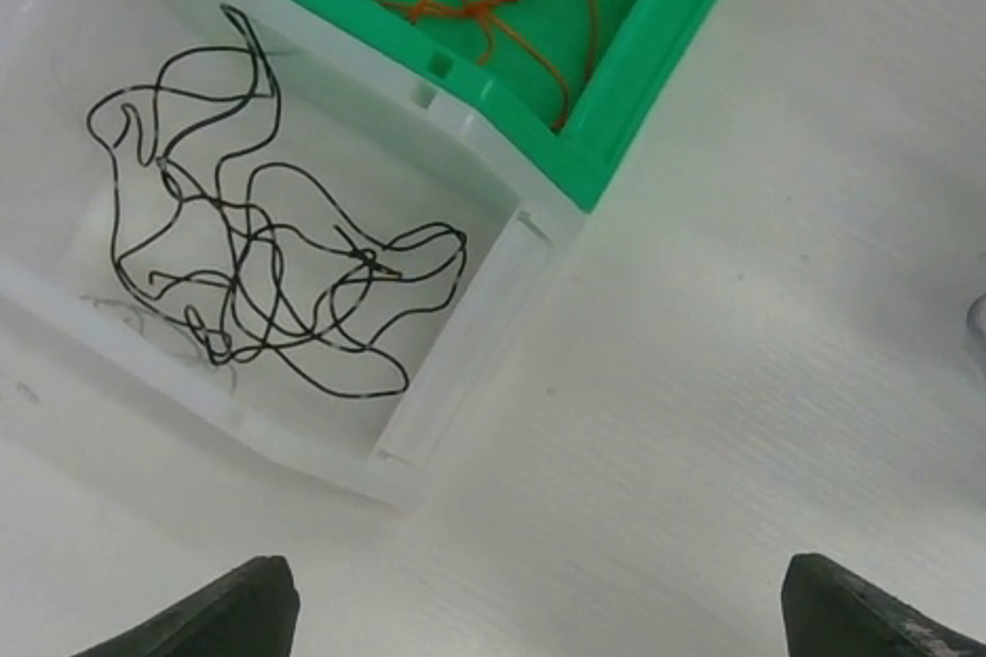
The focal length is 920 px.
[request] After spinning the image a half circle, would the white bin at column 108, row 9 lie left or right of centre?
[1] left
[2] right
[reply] 2
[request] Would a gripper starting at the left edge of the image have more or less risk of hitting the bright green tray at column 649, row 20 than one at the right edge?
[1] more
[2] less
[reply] 2
